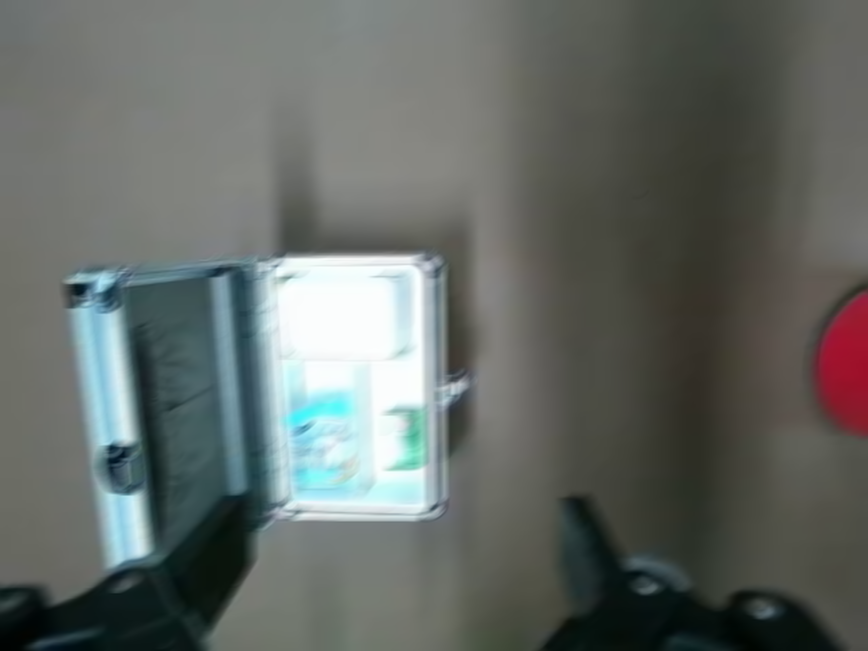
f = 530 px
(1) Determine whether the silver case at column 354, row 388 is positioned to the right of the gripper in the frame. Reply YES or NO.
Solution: NO
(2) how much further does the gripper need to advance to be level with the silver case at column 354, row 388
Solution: 35.9 centimetres
